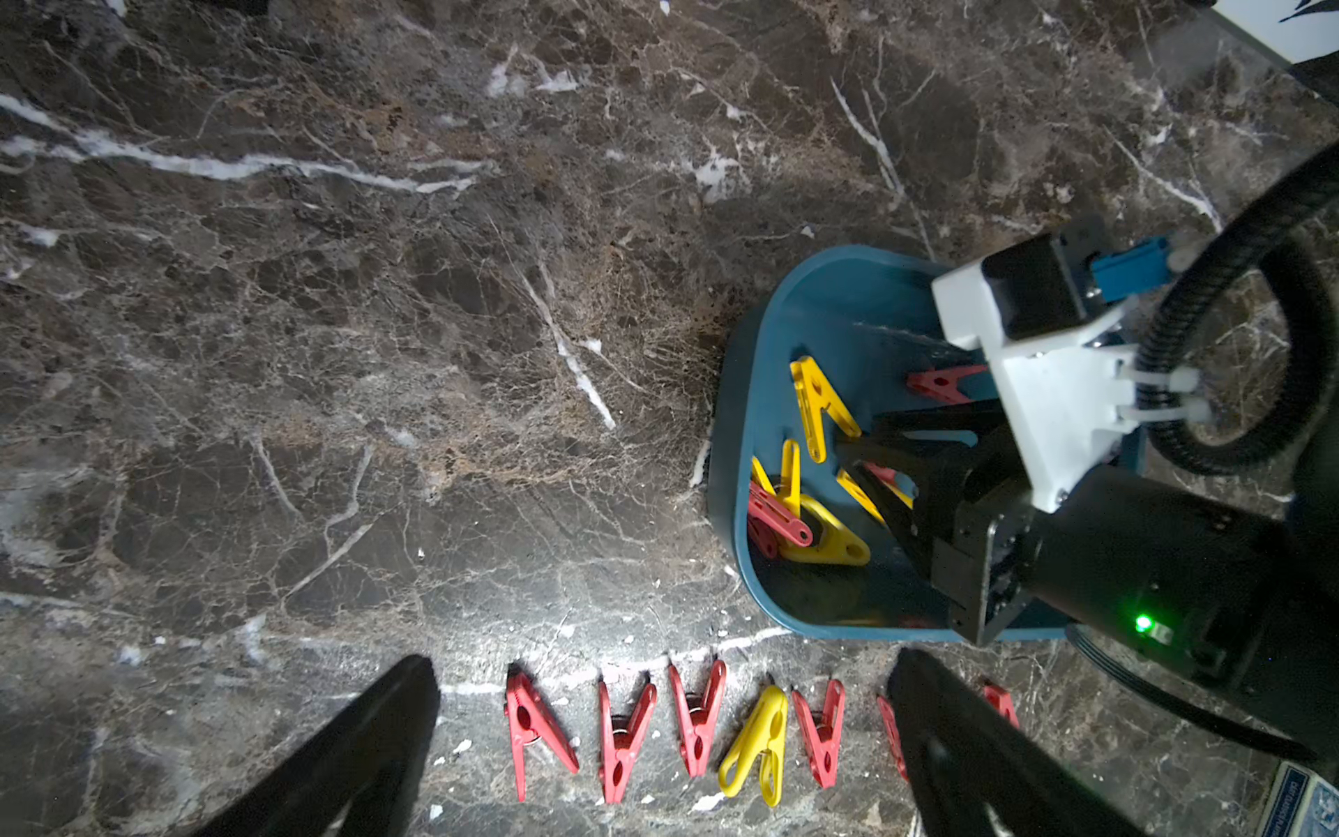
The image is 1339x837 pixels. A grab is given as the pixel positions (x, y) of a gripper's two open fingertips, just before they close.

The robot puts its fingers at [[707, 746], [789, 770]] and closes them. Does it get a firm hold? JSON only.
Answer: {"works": true}

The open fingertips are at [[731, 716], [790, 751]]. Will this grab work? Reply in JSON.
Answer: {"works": true}

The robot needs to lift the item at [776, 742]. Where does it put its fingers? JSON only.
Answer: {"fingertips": [[722, 724], [792, 748]]}

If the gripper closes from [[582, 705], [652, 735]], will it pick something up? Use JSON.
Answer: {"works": true}

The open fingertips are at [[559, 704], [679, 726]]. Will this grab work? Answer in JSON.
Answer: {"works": false, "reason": "blocked"}

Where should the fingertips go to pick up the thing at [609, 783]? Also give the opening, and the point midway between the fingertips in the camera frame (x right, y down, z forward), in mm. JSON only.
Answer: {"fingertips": [[595, 817], [659, 652]], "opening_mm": 86, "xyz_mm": [-16, 164, 251]}

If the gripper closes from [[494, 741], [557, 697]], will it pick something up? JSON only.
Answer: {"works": true}

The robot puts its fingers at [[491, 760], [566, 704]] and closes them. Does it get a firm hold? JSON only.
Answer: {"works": true}

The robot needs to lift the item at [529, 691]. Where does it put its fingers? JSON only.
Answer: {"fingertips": [[487, 766], [571, 702]]}

